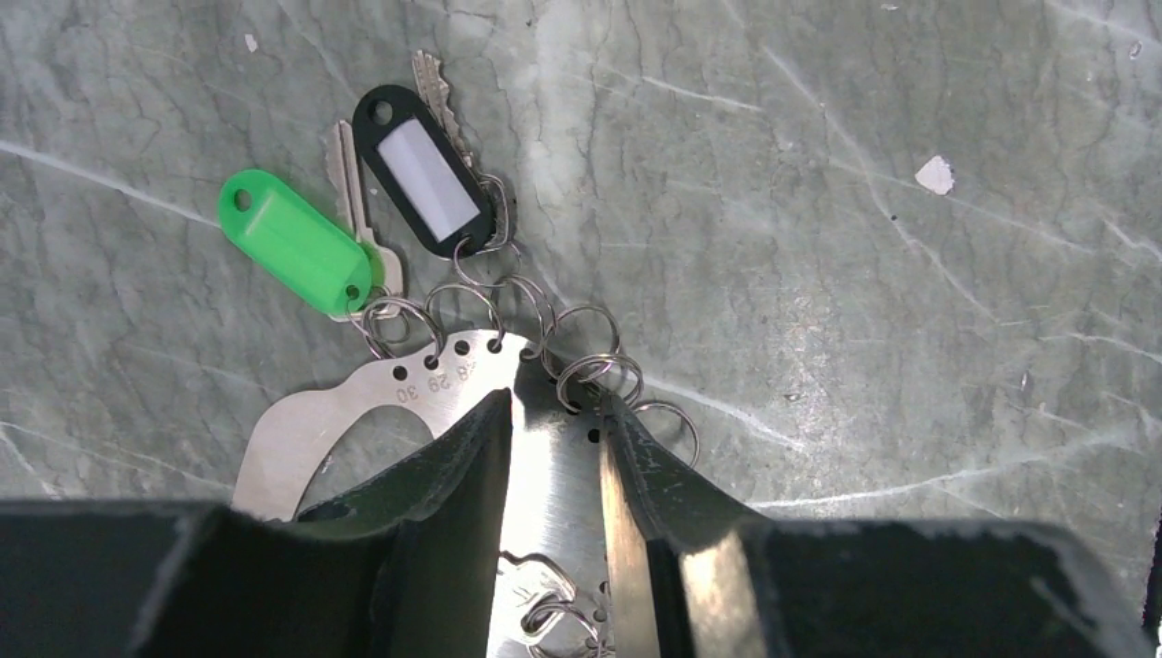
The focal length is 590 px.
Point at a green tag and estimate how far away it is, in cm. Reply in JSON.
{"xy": [280, 232], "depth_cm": 15.6}
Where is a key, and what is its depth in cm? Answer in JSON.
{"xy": [344, 170], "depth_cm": 15.7}
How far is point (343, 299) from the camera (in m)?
0.159
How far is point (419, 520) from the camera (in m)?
0.070
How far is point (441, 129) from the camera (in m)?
0.152
